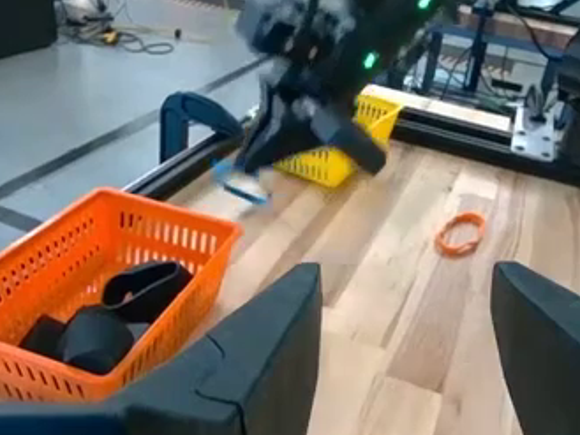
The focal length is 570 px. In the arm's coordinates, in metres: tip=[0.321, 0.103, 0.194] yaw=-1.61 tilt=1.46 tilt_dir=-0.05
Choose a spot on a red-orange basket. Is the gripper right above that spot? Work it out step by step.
Red-orange basket: pixel (76, 293)
Where the gripper would land: below the image
Offset right in the image ≈ -0.181 m
Offset up in the image ≈ 0.222 m
Image right, in the arm's axes = (cos(yaw), sin(yaw)) = (cos(-1.61), sin(-1.61)) = (-0.039, -0.999)
Image up, in the arm's axes = (-sin(yaw), cos(yaw)) = (0.999, -0.039)
Move = offset right × image right + offset up × image up = -0.181 × (-0.039, -0.999) + 0.222 × (0.999, -0.039) = (0.229, 0.172) m
Target = tip + move = (0.321, 0.103) + (0.229, 0.172) = (0.550, 0.275) m
Distance to move = √(0.229² + 0.172²) = 0.286 m
Lined up (within 0.02 m)? 0.286 ≥ 0.02, so no
